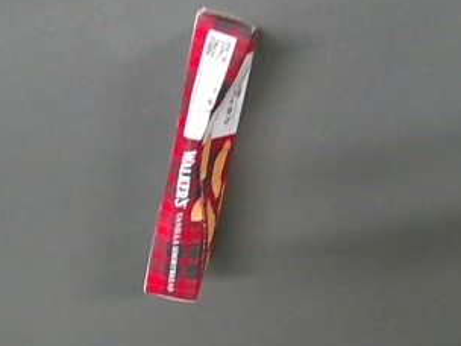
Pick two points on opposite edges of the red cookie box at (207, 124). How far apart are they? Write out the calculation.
Real size ≈ 21.0 cm
Endpoints: (173, 300), (228, 16)
Size in pixels = √((228 - 173)² + (300 - 16)²) = 289 px
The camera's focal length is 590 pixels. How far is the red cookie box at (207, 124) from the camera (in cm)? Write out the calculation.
Depth = focal length × real size / size in pixels = 590 × 21.0 / 289 = 42.9 cm
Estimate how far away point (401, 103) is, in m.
0.499
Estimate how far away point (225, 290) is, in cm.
55.8
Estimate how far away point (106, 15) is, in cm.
49.0
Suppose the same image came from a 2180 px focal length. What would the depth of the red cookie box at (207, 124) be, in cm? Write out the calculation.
Depth = focal length × real size / size in pixels = 2180 × 21.0 / 289 = 158.4 cm
